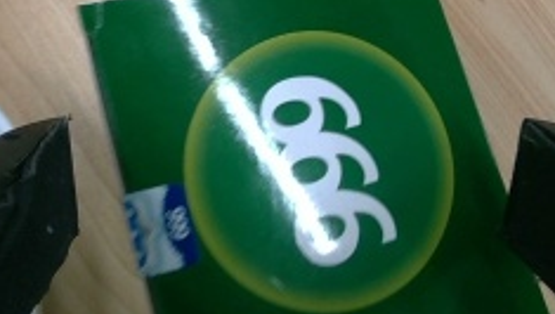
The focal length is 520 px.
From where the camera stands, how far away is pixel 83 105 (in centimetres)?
16.6

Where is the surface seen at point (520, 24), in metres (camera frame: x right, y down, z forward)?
(0.096, -0.052, 0.204)

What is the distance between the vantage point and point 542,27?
0.206 meters

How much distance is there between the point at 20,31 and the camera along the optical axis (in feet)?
0.535

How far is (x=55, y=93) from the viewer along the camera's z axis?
164 mm

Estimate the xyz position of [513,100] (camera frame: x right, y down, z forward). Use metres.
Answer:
(0.090, -0.022, 0.200)

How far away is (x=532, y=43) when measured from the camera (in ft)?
0.669

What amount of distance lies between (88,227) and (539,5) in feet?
0.623

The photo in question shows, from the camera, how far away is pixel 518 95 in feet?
0.658

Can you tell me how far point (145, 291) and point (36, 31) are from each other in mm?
93

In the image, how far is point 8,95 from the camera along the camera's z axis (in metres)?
0.161

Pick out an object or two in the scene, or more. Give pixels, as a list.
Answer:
- glossy green packet (303,180)

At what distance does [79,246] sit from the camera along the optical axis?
163 mm
